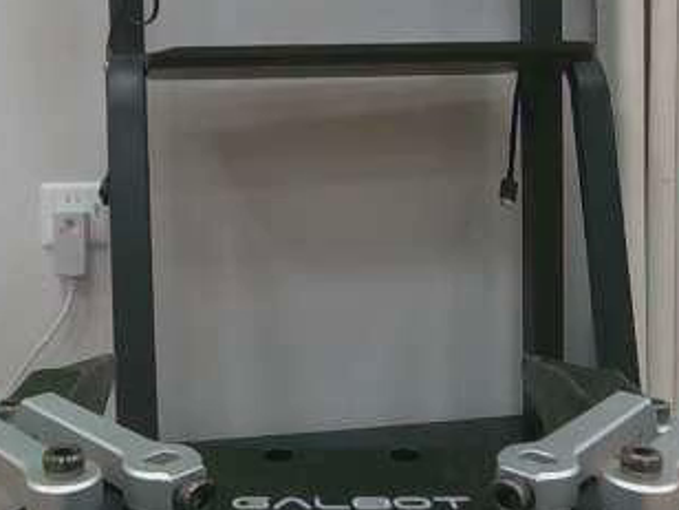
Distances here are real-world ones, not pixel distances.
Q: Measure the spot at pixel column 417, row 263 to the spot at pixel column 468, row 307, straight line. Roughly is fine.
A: 98 mm
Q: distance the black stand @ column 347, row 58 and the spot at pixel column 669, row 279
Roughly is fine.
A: 532 mm
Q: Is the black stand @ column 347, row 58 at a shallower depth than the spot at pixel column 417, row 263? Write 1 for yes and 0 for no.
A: 1
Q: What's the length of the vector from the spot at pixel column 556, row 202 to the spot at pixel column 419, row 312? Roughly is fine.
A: 250 mm
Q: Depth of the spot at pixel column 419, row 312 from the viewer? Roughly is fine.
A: 1233 mm
